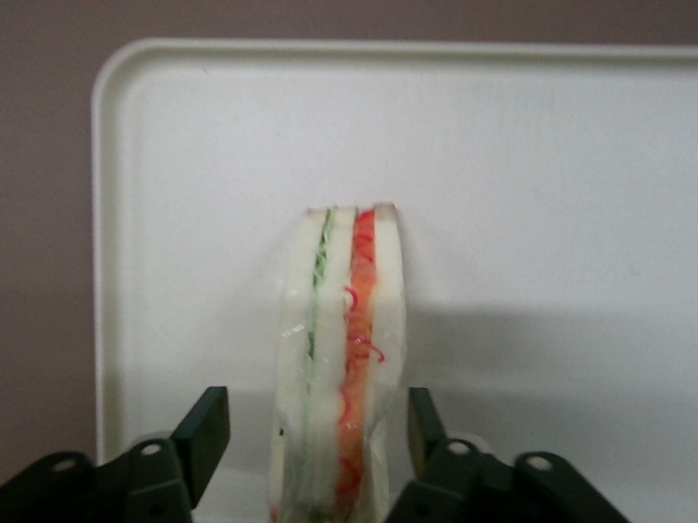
Question: Camera distance of point [340, 305] (m)?
Answer: Roughly 0.157 metres.

Question: Give a pixel on the sandwich, and its distance along the optical axis in m.
Answer: [337, 359], 0.150 metres

Question: What is the true 3D distance from the cream tray near [545, 163] to point [512, 361] (m)?
Answer: Roughly 0.103 metres.

